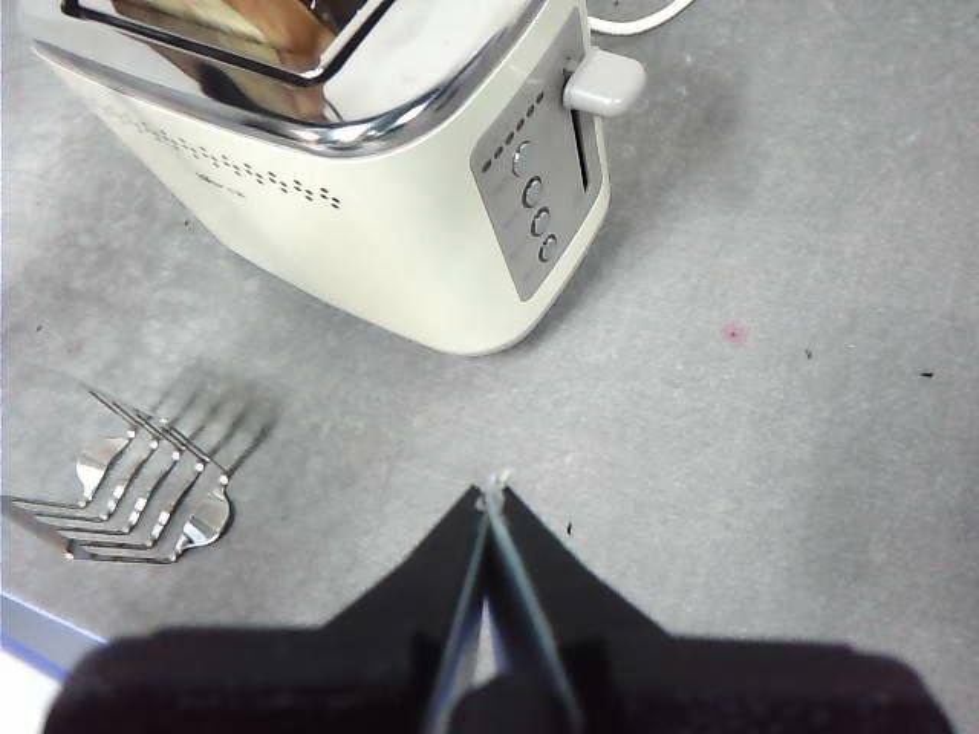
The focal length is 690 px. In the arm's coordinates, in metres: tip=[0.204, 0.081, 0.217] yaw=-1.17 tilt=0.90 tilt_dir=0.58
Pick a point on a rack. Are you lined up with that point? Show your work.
Rack: pixel (138, 490)
Going straight down, the gripper lands at: (597, 643)
Offset right in the picture ≈ -0.257 m
Offset up in the picture ≈ 0.088 m
Picture right, in the arm's axes = (cos(yaw), sin(yaw)) = (cos(-1.17), sin(-1.17)) = (0.390, -0.921)
Picture up, in the arm's axes = (-sin(yaw), cos(yaw)) = (0.921, 0.390)
Move = offset right × picture right + offset up × picture up = -0.257 × (0.390, -0.921) + 0.088 × (0.921, 0.390) = (-0.019, 0.271) m
Target = tip + move = (0.204, 0.081) + (-0.019, 0.271) = (0.185, 0.352) m
Length of the move = √((-0.019)² + 0.271²) = 0.272 m
Lined up (within 0.02 m)? 0.272 ≥ 0.02, so no
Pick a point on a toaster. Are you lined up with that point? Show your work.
Toaster: pixel (383, 228)
Going straight down, the gripper lands at: (597, 643)
Offset right in the picture ≈ -0.062 m
Offset up in the picture ≈ 0.135 m
Picture right, in the arm's axes = (cos(yaw), sin(yaw)) = (cos(-1.17), sin(-1.17)) = (0.390, -0.921)
Picture up, in the arm's axes = (-sin(yaw), cos(yaw)) = (0.921, 0.390)
Move = offset right × picture right + offset up × picture up = -0.062 × (0.390, -0.921) + 0.135 × (0.921, 0.390) = (0.100, 0.110) m
Target = tip + move = (0.204, 0.081) + (0.100, 0.110) = (0.304, 0.191) m
Length of the move = √(0.100² + 0.110²) = 0.149 m
Lined up (within 0.02 m)? 0.149 ≥ 0.02, so no
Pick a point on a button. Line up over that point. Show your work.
Button: pixel (533, 193)
Going straight down, the gripper lands at: (597, 643)
Offset right in the picture ≈ -0.006 m
Offset up in the picture ≈ 0.167 m
Picture right, in the arm's axes = (cos(yaw), sin(yaw)) = (cos(-1.17), sin(-1.17)) = (0.390, -0.921)
Picture up, in the arm's axes = (-sin(yaw), cos(yaw)) = (0.921, 0.390)
Move = offset right × picture right + offset up × picture up = -0.006 × (0.390, -0.921) + 0.167 × (0.921, 0.390) = (0.151, 0.071) m
Target = tip + move = (0.204, 0.081) + (0.151, 0.071) = (0.355, 0.152) m
Length of the move = √(0.151² + 0.071²) = 0.167 m
Lined up before moving (within 0.02 m)? 0.167 ≥ 0.02, so no
